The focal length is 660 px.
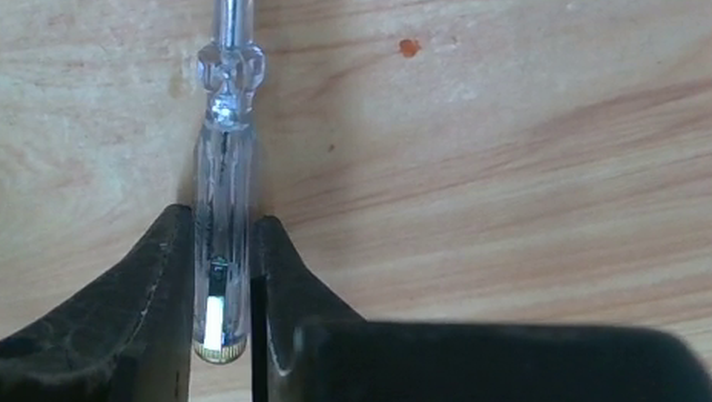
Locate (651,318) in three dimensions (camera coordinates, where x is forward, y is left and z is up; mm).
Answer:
(169, -68, -27)

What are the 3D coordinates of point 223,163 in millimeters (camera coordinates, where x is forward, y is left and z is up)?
(140, 29, 8)

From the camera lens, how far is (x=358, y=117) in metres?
0.140

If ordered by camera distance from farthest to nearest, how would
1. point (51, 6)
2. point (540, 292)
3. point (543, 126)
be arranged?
1. point (540, 292)
2. point (543, 126)
3. point (51, 6)

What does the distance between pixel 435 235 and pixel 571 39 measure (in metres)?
0.051

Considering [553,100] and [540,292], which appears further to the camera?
[540,292]

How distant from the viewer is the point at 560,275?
0.531 ft

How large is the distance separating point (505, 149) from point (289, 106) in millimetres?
47

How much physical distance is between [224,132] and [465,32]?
0.053 m

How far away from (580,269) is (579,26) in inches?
2.24

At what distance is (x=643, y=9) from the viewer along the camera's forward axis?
133mm

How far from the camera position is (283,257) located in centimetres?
11.1

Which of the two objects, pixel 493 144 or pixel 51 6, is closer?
pixel 51 6

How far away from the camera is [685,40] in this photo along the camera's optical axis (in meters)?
0.137

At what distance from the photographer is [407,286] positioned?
161mm

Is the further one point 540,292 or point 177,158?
point 540,292

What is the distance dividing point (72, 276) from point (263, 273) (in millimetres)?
75

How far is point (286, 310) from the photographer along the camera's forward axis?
0.290 feet

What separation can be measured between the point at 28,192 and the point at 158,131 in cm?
3.6

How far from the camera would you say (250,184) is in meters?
0.143

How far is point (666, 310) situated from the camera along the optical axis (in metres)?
0.168

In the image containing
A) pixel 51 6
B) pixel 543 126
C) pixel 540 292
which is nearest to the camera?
pixel 51 6

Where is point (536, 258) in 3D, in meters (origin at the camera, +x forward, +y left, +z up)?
(0.159, -0.040, -0.013)
